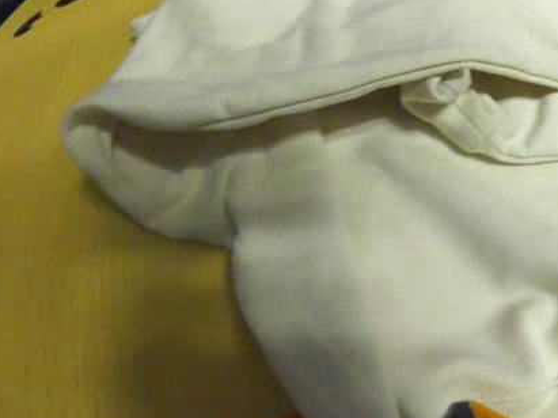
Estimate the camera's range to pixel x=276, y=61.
8.1 in

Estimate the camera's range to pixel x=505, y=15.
7.3 in

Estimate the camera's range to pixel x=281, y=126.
7.8 in

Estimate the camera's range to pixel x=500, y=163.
6.6 in

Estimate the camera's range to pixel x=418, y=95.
6.8 in

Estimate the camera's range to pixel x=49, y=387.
6.8 in

